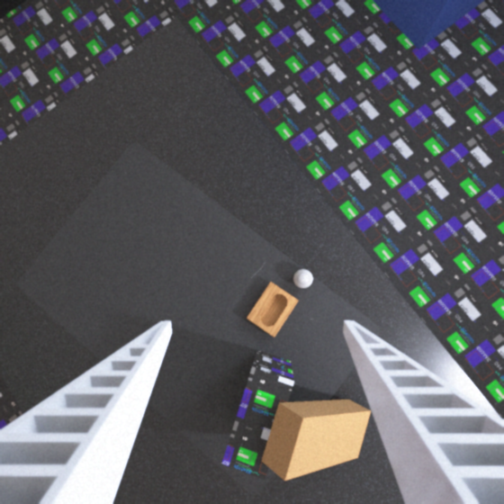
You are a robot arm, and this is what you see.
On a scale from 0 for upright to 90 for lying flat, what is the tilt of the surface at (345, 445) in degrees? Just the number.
40
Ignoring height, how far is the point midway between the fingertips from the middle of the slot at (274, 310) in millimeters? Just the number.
13
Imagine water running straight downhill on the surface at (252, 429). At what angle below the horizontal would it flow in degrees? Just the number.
0
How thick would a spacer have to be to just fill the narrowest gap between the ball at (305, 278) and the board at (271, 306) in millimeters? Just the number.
16
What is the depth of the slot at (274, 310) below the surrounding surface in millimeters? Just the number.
13
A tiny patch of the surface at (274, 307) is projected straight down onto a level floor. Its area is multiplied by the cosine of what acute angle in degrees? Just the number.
0
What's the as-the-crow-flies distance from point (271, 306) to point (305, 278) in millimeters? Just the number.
66
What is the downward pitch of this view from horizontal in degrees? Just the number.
82
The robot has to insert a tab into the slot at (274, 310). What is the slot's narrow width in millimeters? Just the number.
23
